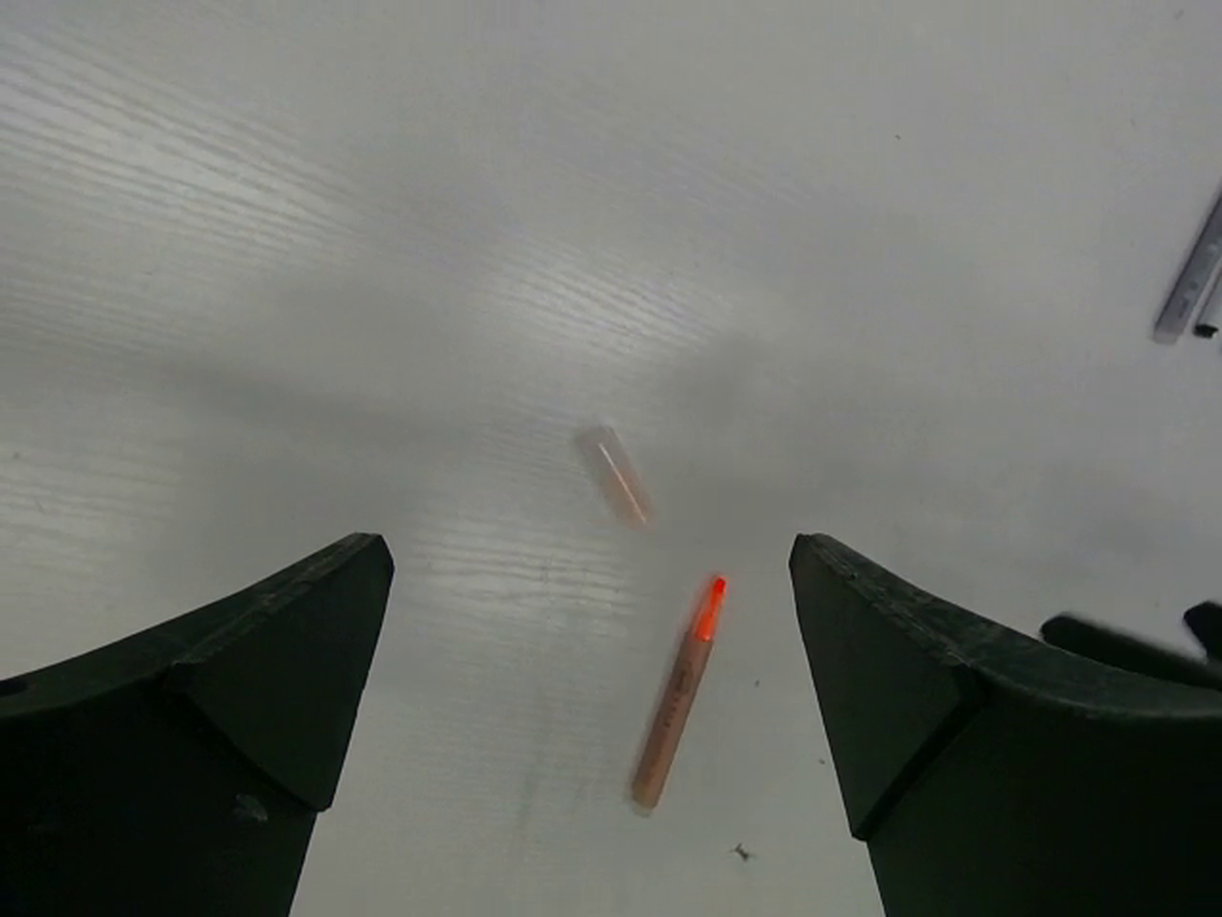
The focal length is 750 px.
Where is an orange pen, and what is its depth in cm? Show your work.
Position in the image: (678, 696)
Edge pixels: (639, 807), (719, 577)
Apparent span = sqrt((719 - 639)^2 + (807 - 577)^2) = 244 px
Real span: about 10.6 cm
Distance from the camera = focal length * real span / apparent span = 750 * 10.6 / 244 = 32.6 cm
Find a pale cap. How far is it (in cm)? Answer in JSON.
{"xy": [613, 474], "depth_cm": 28.0}
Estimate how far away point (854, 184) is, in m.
0.29
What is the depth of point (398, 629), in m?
0.26
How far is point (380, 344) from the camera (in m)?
0.24
